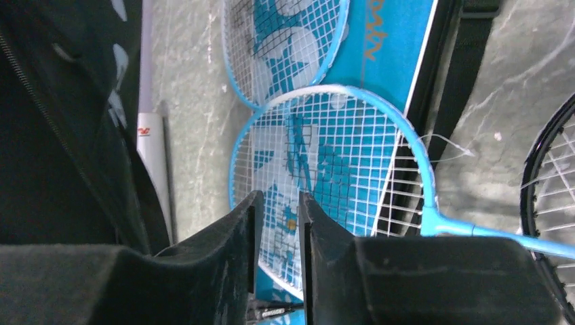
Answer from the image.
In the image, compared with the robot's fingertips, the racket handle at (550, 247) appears lower.
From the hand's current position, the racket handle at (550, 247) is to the right.
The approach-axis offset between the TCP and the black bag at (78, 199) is 4.3cm.
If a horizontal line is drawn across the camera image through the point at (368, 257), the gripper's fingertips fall above it.
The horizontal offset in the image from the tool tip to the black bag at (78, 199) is 16.4cm to the left.
